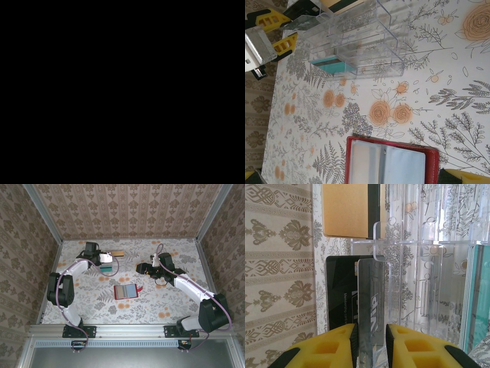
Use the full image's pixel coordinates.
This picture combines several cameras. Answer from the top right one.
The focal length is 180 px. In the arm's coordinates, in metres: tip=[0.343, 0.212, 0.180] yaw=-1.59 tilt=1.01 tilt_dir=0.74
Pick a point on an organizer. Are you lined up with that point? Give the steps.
Organizer: at (355, 41)
Where the gripper would land if lowered straight down: (457, 162)
Error right in the picture: about -0.147 m
Error up in the picture: about 0.224 m
Picture right, in the arm's axes = (cos(yaw), sin(yaw)) = (cos(-1.59), sin(-1.59)) = (-0.019, -1.000)
Picture up, in the arm's axes = (-sin(yaw), cos(yaw)) = (1.000, -0.019)
Move = error right * picture right + error up * picture up = -0.147 * (-0.019, -1.000) + 0.224 * (1.000, -0.019) = (0.227, 0.143) m
Goal = tip + move = (0.343, 0.212) + (0.227, 0.143) = (0.570, 0.355) m
Distance to move = sqrt(0.227^2 + 0.143^2) = 0.268 m
Lined up (within 0.02 m)? 0.268 >= 0.02, so no
